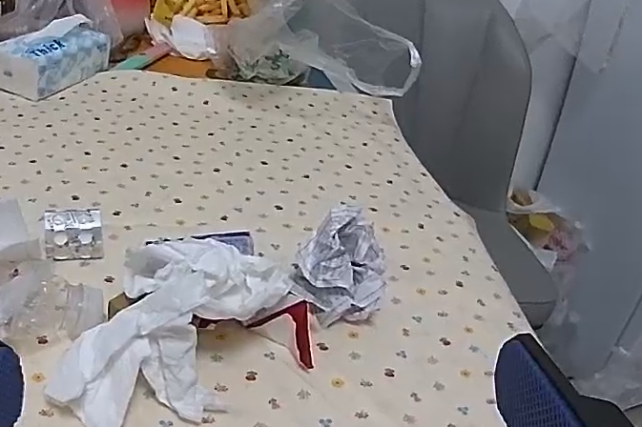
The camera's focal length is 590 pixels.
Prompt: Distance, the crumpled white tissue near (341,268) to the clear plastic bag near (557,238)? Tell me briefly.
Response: Looks like 1166 mm.

